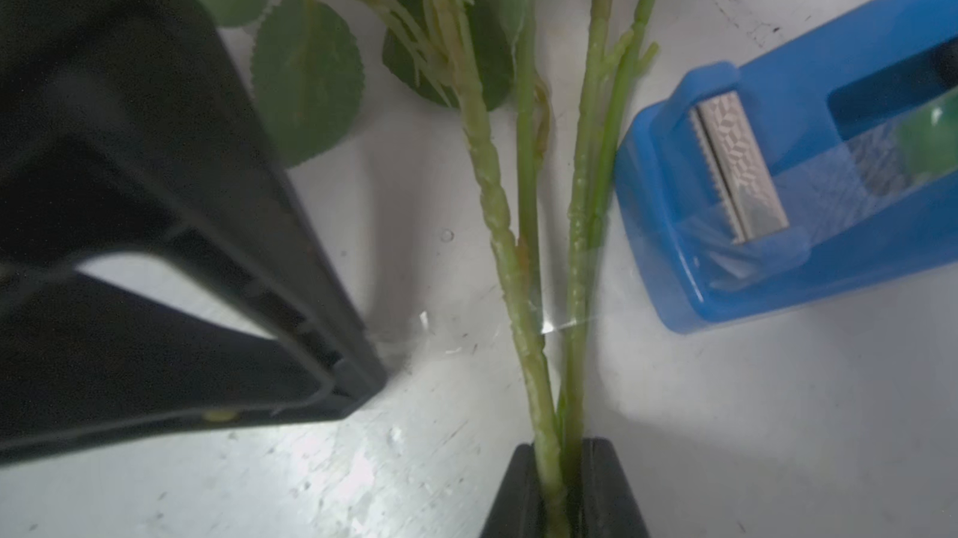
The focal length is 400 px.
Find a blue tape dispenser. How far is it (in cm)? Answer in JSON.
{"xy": [867, 262], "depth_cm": 7.4}
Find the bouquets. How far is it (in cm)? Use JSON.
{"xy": [485, 173], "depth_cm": 10.4}
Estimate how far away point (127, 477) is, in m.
0.097
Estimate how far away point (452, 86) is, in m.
0.109
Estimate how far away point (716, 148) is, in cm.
7.8
